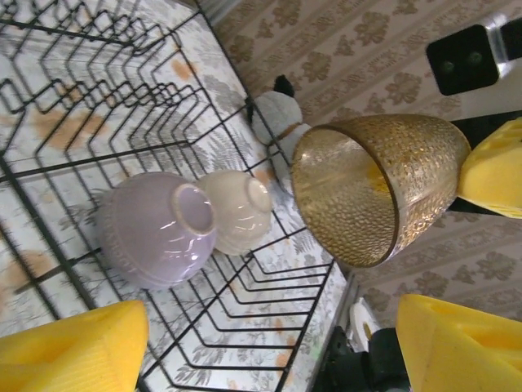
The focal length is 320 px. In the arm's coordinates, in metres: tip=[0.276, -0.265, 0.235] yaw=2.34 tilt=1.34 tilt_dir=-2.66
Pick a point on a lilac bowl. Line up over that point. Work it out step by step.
Lilac bowl: at (157, 224)
Spot straight below the gripper: below the image
Gap right in the image: about 0.031 m
Gap up in the image: about 0.124 m
Image right, in the arm's axes = (cos(yaw), sin(yaw)) = (cos(2.34), sin(2.34)) = (-0.696, 0.718)
Image up, in the arm's axes = (-sin(yaw), cos(yaw)) = (-0.718, -0.696)
Move = gap right * image right + gap up * image up = 0.031 * (-0.696, 0.718) + 0.124 * (-0.718, -0.696) = (-0.111, -0.064) m
Target = tip + move = (0.276, -0.265) + (-0.111, -0.064) = (0.165, -0.329) m
Length of the move = sqrt((-0.111)^2 + (-0.064)^2) = 0.128 m
Lined up before the move (within 0.02 m)? 0.128 >= 0.02, so no
